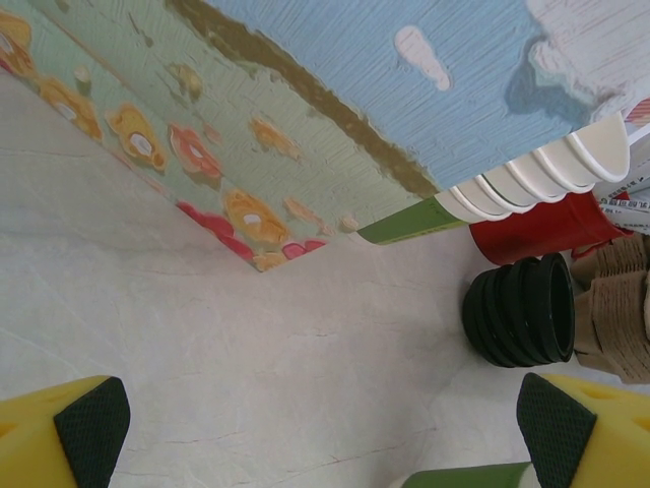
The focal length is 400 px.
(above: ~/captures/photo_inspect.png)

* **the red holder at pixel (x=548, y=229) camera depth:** 362 mm
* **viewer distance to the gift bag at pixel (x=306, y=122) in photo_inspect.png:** 144 mm
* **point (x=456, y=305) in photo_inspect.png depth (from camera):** 368 mm
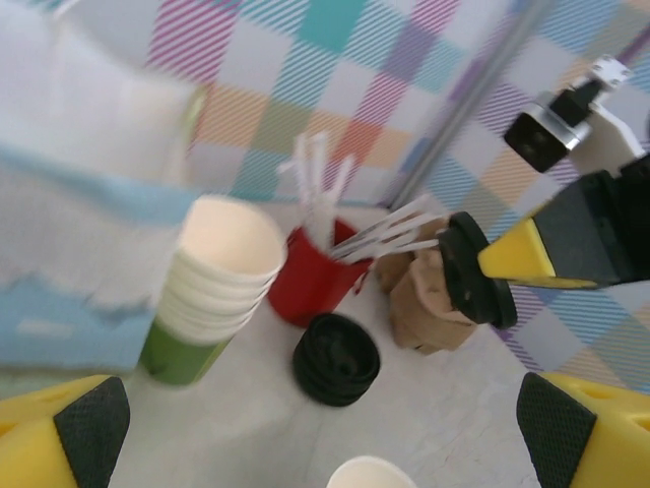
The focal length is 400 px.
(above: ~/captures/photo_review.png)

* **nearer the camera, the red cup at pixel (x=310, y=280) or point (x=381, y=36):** the red cup at pixel (x=310, y=280)
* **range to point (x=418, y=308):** 507 mm
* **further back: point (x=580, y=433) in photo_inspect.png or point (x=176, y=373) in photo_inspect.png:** point (x=176, y=373) in photo_inspect.png
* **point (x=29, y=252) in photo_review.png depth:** 145 mm
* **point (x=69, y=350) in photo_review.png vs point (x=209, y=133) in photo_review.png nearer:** point (x=69, y=350) in photo_review.png
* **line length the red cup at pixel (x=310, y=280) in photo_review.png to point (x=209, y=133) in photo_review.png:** 274 mm
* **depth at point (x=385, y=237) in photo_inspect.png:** 295 mm
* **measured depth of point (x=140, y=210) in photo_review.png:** 140 mm
